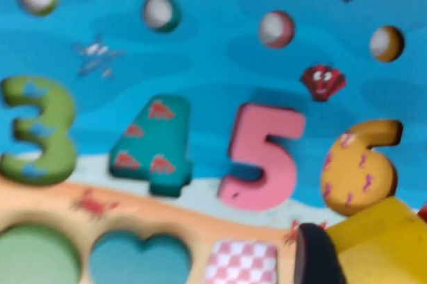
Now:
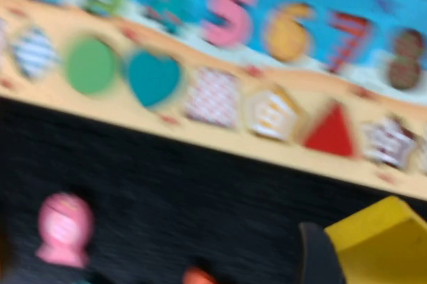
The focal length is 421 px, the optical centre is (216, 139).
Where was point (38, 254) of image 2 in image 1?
out of view
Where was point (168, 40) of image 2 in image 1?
[163, 207]
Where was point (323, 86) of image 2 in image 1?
hidden
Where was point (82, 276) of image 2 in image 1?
out of view
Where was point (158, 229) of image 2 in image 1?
out of view
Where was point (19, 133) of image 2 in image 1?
out of view
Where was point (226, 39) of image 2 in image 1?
[259, 201]
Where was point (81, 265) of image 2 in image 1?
out of view
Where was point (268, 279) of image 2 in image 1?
out of view
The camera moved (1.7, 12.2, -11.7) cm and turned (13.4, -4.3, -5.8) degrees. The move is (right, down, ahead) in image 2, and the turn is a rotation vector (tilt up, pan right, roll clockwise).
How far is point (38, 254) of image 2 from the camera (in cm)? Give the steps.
In image 1: out of view, so can't triangulate
Estimated depth ≈ 26.8 cm
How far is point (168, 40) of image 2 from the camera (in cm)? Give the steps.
In image 1: (163, 207)
Lens distortion: small
Without the rotation = (163, 207) rotated by (-13.4, 4.3, 5.8) degrees = (180, 308)
Disparity in y = 308 − 40 = 268 px
Pixels from centre = 308 − 139 = 169 px
Depth = (focal length × move down − pixels from centre × move ahead) ÷ disparity = (421 × 12.2 − 169 × (-11.7)) ÷ 268 = (5136.2 − (-1977.3)) ÷ 268 = 7113.5 ÷ 268 = 26.5 cm
